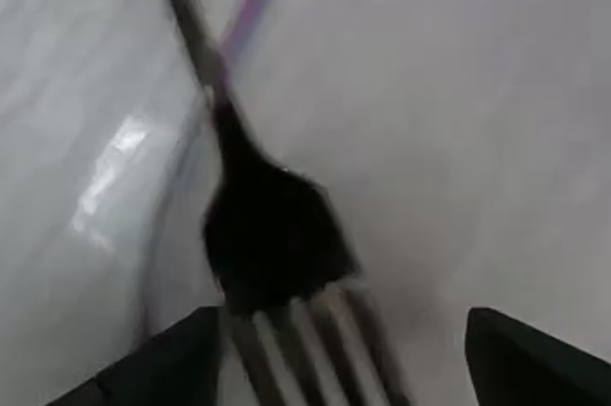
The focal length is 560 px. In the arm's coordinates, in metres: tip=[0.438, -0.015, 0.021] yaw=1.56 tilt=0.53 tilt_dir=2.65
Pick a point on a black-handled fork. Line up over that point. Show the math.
Black-handled fork: pixel (281, 258)
Spot straight below the gripper: (331, 330)
Error right in the image ~ -0.010 m
Error up in the image ~ 0.015 m
Image right, in the arm's axes = (cos(yaw), sin(yaw)) = (cos(1.56), sin(1.56)) = (0.011, 1.000)
Image up, in the arm's axes = (-sin(yaw), cos(yaw)) = (-1.000, 0.011)
Move = error right * image right + error up * image up = -0.010 * (0.011, 1.000) + 0.015 * (-1.000, 0.011) = (-0.015, -0.010) m
New position = tip + move = (0.438, -0.015) + (-0.015, -0.010) = (0.423, -0.025) m
Length of the move = sqrt((-0.015)**2 + (-0.010)**2) = 0.018 m
Already lined up (within 0.02 m)? 0.018 < 0.02, so yes
